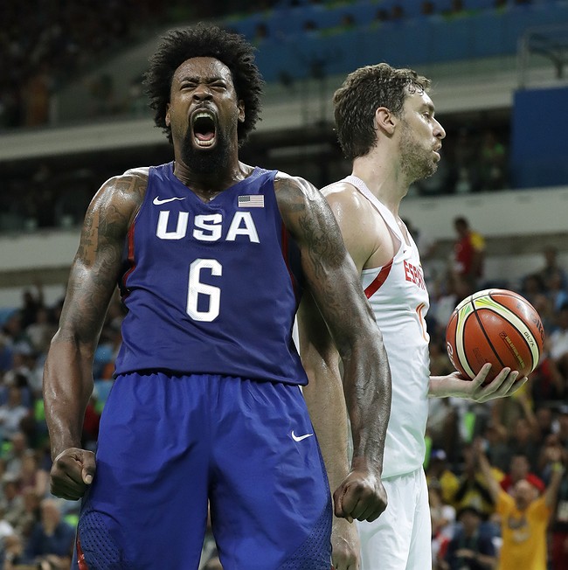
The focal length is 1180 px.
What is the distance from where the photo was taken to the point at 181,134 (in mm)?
3133

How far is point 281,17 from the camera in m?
19.0

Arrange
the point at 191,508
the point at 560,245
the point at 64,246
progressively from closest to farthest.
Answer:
the point at 191,508
the point at 560,245
the point at 64,246

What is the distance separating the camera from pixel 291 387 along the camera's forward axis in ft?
9.86

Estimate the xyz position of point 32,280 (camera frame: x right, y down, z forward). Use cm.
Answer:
(-391, -7, 1836)

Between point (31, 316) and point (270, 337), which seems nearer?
point (270, 337)

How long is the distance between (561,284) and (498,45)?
4.64 meters

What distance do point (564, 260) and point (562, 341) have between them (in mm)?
3565

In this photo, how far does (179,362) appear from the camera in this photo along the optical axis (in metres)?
2.88

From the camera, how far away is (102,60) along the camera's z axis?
20422 millimetres

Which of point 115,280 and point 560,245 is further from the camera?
point 560,245

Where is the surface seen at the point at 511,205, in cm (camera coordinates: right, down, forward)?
(290, -101, 1504)

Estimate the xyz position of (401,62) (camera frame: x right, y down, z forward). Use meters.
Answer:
(1.62, -3.07, 16.30)

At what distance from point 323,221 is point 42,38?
19497 mm

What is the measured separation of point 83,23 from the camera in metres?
21.6

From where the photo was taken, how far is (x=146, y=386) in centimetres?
289

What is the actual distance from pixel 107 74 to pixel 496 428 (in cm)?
1197

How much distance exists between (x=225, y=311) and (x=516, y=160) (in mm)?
12773

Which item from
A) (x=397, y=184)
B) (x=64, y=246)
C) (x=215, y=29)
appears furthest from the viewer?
(x=64, y=246)

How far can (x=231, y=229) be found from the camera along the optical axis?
303 centimetres

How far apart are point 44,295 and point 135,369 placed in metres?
15.2

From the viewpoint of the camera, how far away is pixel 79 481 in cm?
277

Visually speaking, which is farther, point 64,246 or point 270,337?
point 64,246
